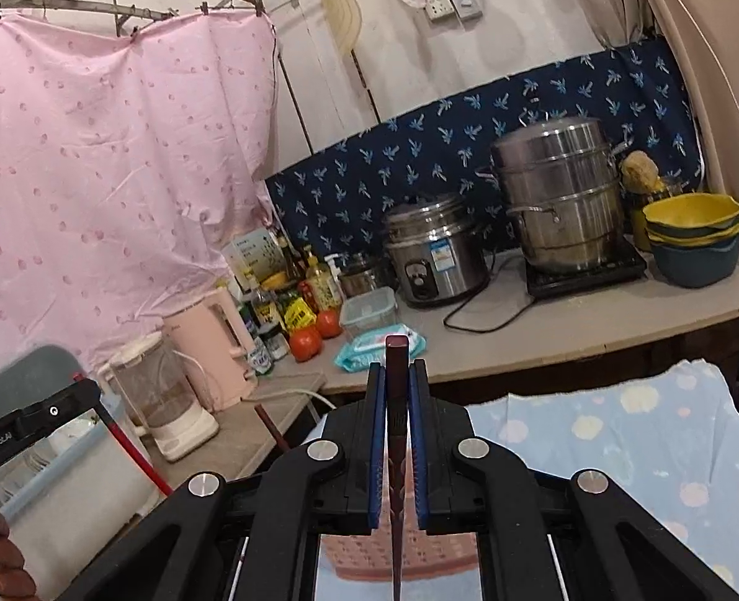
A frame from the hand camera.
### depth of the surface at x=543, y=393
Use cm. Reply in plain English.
66.5cm from the camera.

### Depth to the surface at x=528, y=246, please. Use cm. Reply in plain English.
Looks like 81.9cm.

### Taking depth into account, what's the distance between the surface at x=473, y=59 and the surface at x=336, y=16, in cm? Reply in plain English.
About 45.7cm, straight-line.

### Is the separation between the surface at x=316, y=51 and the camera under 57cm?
no

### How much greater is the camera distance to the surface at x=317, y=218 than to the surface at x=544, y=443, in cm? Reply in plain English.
Roughly 89.2cm.

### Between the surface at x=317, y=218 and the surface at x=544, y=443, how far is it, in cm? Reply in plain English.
Best guess: 110.0cm.

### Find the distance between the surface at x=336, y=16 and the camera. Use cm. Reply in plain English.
91.8cm, roughly.

